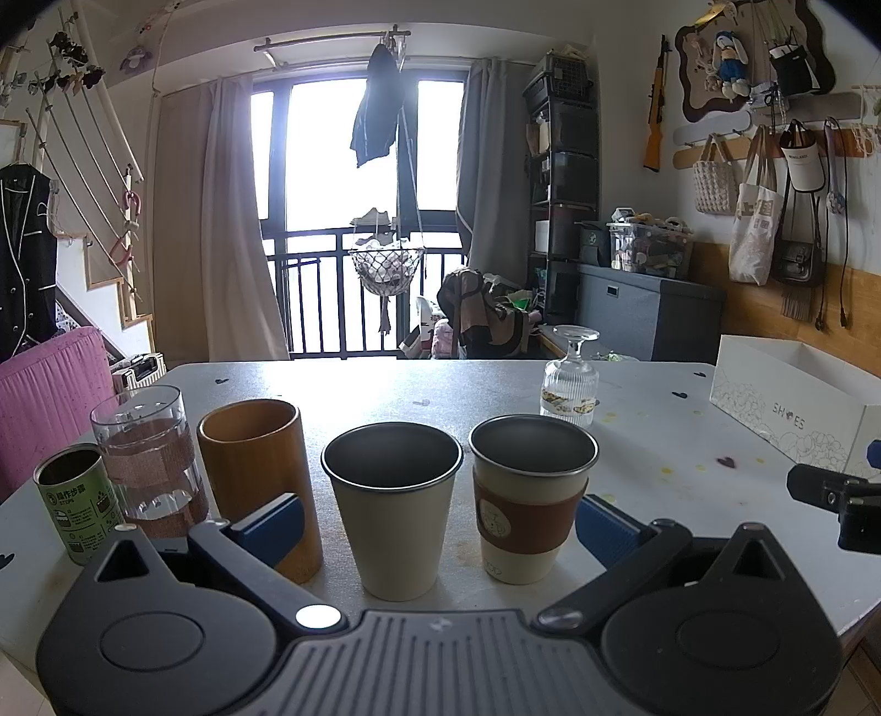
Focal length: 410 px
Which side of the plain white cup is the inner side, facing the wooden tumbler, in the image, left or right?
Left.

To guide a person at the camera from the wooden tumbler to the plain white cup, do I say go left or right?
Right.

